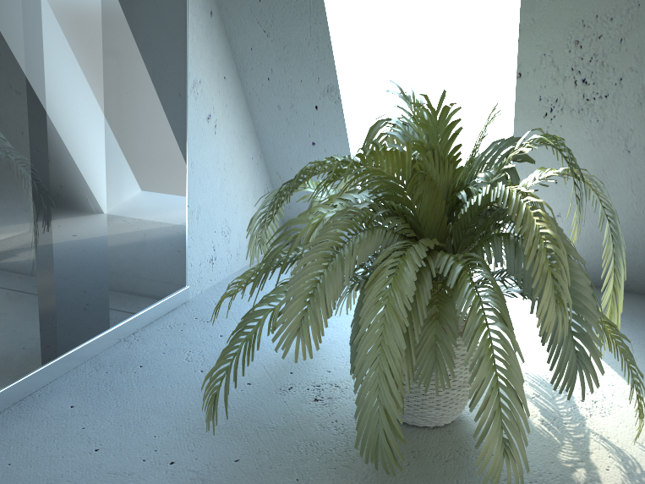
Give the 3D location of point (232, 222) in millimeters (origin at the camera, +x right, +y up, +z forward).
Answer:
(-374, 82, 3143)

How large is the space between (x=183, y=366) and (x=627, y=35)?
1.72 m

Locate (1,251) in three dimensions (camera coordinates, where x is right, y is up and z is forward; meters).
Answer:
(-0.81, -0.02, 1.89)

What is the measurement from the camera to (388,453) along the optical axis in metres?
1.60

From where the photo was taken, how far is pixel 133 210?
2.43 meters

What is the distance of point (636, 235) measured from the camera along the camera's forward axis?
118 inches

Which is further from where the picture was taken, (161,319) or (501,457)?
(161,319)

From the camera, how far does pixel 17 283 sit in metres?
1.96

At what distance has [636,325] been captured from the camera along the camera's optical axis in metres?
2.87

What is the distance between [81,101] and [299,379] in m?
1.02

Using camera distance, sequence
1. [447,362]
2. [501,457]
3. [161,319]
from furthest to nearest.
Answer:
[161,319]
[447,362]
[501,457]

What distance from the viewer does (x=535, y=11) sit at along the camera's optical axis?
239cm

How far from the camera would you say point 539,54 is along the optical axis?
8.21 ft

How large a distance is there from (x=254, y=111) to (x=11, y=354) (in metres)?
1.53

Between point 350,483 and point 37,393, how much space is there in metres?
0.93

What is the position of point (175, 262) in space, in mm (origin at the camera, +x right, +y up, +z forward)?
(-534, -76, 2732)

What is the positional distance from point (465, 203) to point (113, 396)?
1095 millimetres

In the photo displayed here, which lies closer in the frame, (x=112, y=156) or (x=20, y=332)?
(x=20, y=332)

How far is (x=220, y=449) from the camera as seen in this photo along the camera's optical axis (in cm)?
184

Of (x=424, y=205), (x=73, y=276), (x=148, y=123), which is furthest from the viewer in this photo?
(x=148, y=123)

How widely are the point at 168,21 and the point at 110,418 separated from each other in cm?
129

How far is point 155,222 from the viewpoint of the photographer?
2.57 meters

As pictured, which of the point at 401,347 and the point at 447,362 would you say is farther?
the point at 447,362
